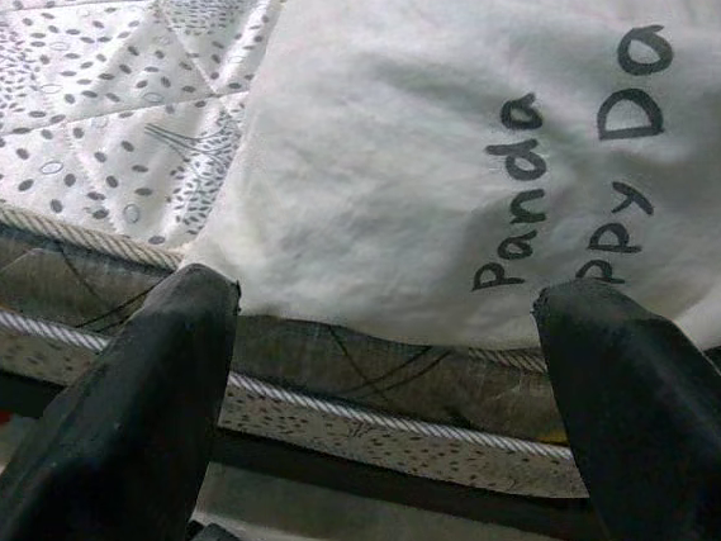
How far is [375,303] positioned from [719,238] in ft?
0.45

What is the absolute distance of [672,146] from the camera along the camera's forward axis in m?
0.19

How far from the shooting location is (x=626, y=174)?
19.3 centimetres

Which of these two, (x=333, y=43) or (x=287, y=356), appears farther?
(x=287, y=356)

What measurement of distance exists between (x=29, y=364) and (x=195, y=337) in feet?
1.17

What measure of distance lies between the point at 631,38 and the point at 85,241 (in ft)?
0.84

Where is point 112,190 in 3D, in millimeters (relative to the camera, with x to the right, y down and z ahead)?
(-137, -44, 284)

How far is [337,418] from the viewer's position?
1.024ft

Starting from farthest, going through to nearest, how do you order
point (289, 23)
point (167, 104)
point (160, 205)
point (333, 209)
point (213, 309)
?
point (167, 104)
point (160, 205)
point (289, 23)
point (333, 209)
point (213, 309)

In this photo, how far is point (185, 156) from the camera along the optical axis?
1.014 feet

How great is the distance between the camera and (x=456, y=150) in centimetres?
20.0

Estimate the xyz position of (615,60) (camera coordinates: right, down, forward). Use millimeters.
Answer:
(87, -71, 179)

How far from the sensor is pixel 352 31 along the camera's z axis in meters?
0.21

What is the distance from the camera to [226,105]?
337 millimetres

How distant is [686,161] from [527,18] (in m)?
0.08

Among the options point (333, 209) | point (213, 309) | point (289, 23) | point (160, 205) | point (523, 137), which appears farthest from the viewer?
point (160, 205)

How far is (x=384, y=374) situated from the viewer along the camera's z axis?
0.29m

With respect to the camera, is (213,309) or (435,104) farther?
(435,104)

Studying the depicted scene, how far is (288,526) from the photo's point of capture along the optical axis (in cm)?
58.8

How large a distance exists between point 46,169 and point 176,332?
0.27m

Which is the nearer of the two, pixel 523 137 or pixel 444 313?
pixel 523 137

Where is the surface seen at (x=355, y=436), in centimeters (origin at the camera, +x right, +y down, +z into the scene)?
(-0.3, 11.2, 34.9)
